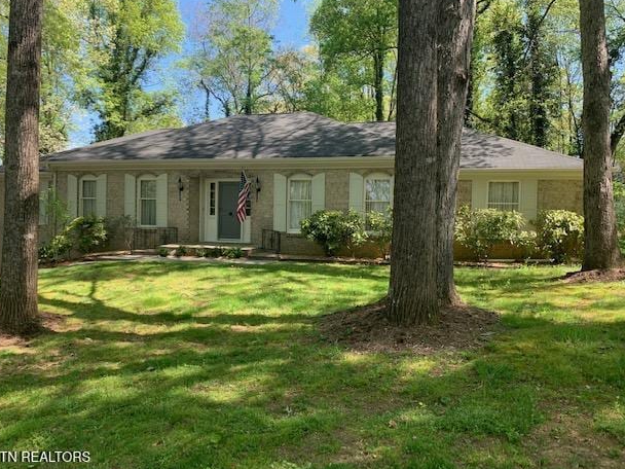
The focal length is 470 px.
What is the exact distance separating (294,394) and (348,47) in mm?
24209

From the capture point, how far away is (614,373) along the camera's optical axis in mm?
4027

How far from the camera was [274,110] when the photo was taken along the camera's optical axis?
109 feet

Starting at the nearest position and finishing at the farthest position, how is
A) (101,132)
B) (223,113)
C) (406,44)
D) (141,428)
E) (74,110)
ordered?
1. (141,428)
2. (406,44)
3. (74,110)
4. (101,132)
5. (223,113)

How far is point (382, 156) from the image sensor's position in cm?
1272

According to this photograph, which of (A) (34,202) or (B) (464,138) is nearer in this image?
(A) (34,202)

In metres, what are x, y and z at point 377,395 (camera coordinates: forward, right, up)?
(3.88, 0.53, -1.32)

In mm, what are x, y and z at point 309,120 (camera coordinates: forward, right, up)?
(16764, -90, 4024)

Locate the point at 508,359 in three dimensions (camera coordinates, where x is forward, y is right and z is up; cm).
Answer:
(445, 184, -117)

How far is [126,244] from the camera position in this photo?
1492 cm

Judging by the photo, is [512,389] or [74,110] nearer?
[512,389]

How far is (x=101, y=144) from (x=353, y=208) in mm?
9605

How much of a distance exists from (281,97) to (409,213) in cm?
2955

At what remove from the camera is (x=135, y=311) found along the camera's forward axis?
24.7 ft

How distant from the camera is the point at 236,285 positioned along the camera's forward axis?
29.4 feet

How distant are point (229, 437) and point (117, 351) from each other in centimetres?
287

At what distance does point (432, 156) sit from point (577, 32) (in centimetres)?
2244

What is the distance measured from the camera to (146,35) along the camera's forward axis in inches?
1118

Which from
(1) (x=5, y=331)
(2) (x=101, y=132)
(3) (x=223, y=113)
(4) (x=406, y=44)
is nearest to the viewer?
(4) (x=406, y=44)

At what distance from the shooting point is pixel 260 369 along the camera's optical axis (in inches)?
181

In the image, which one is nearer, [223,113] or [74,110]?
[74,110]

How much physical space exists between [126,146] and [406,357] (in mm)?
14108

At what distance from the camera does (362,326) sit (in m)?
5.48
